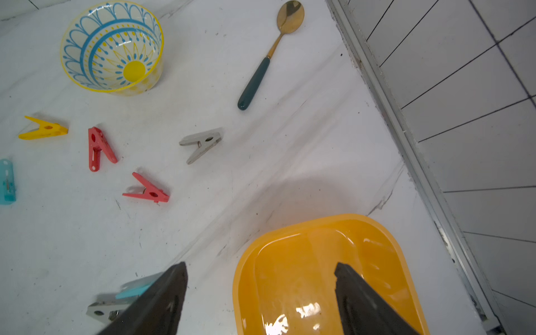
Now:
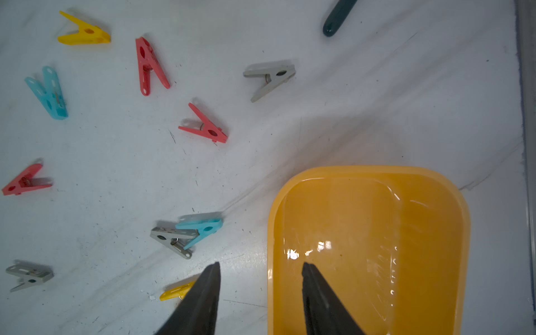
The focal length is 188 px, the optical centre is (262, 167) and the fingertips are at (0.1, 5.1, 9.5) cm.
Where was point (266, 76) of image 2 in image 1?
[198, 143]
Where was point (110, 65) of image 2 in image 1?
[65, 151]
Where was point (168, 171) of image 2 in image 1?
[112, 238]
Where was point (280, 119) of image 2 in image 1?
[214, 174]
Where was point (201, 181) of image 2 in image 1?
[144, 243]
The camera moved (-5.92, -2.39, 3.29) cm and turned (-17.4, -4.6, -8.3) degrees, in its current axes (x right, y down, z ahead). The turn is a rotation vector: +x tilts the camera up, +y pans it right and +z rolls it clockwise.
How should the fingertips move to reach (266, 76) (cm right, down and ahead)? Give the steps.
Same point in image 1: (198, 143)
Lens distortion: small
With the camera's turn undone = (198, 143) rotated by (17.4, 4.6, 8.3) degrees = (218, 73)
Shift in x = 218 - 266 = -48 px
Pixels from centre = 218 - 262 = -44 px
Depth = (focal length × move right - pixels from centre × move ahead) / shift = (188 × (-5.92) - (-44) × 3.29) / (-48) = (-1112.96 - (-144.76)) / (-48) = -968.2 / (-48) = 20.2 cm
Right of the camera ≈ 0.5 cm
Down from the camera ≈ -9.1 cm
Offset = (right, down, depth) - fingertips = (0.5, -9.1, 20.2) - (0.1, 5.1, 9.5) = (0.4, -14.2, 10.7) cm
Would the fingertips close on that exact spot? no
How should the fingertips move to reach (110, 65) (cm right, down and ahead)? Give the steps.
Same point in image 1: (65, 151)
Lens distortion: small
With the camera's turn undone = (65, 151) rotated by (17.4, 4.6, 8.3) degrees = (86, 65)
Shift in x = 86 - 110 = -24 px
Pixels from centre = 86 - 262 = -176 px
Depth = (focal length × move right - pixels from centre × move ahead) / shift = (188 × (-5.92) - (-176) × 3.29) / (-24) = (-1112.96 - (-579.04)) / (-24) = -533.92 / (-24) = 22.2 cm
Right of the camera ≈ -17.9 cm
Down from the camera ≈ -11.3 cm
Offset = (right, down, depth) - fingertips = (-17.9, -11.3, 22.2) - (0.1, 5.1, 9.5) = (-18.0, -16.4, 12.7) cm
Would the fingertips close on that exact spot? no
